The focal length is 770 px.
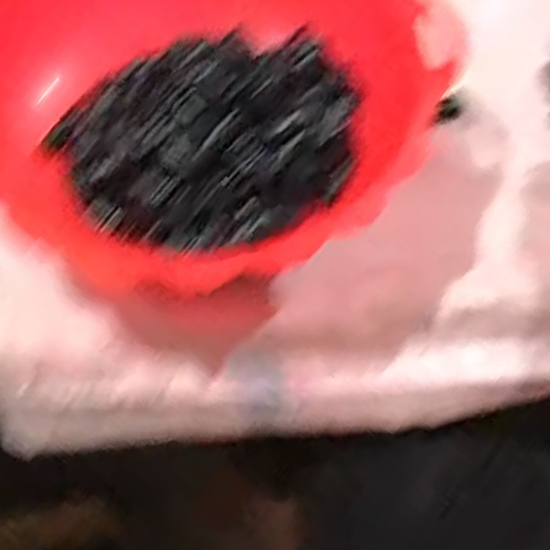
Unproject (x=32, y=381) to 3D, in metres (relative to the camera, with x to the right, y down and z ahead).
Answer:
(-0.123, 0.054, 0.378)

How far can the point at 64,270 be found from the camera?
0.382 meters

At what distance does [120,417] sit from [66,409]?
0.028 m

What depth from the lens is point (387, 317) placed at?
1.347 ft

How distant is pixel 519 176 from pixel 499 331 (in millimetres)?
94

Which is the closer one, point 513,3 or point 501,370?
point 501,370

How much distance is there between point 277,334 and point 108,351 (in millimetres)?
87

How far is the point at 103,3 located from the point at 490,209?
24.7 centimetres

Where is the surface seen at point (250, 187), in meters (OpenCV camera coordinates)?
(-0.013, -0.044, 0.384)

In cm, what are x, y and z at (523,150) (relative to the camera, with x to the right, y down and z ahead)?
(13.9, -7.1, 45.6)

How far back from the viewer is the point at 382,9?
0.410m

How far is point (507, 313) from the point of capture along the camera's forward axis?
40.9cm

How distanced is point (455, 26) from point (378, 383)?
184mm

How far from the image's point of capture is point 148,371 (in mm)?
384

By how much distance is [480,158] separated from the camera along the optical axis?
0.448m

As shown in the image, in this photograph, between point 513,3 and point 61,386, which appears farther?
point 513,3

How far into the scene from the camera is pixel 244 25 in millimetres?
438

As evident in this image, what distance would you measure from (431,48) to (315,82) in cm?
6.0

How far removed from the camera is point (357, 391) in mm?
394

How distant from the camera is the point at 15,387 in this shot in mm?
378

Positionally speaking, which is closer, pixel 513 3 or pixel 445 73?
pixel 445 73
